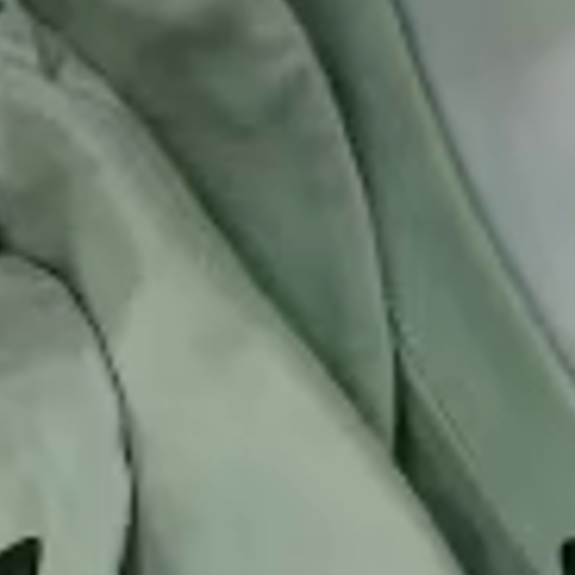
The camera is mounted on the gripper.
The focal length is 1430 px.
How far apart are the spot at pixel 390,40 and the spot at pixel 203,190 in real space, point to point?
4.1 centimeters
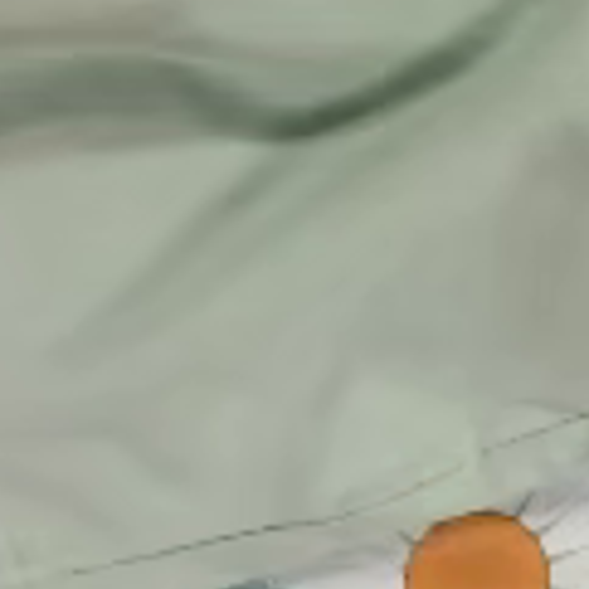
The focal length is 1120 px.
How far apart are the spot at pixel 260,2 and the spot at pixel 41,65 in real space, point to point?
5.5 centimeters
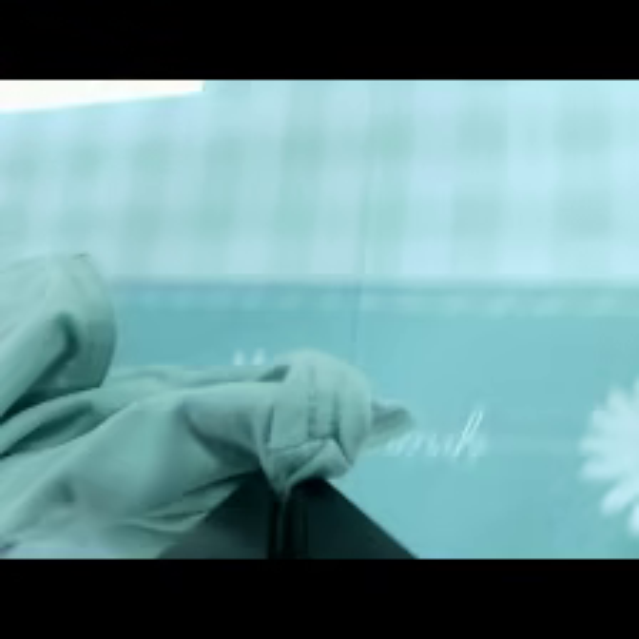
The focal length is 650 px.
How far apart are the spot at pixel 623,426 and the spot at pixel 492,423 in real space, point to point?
8.7 centimeters
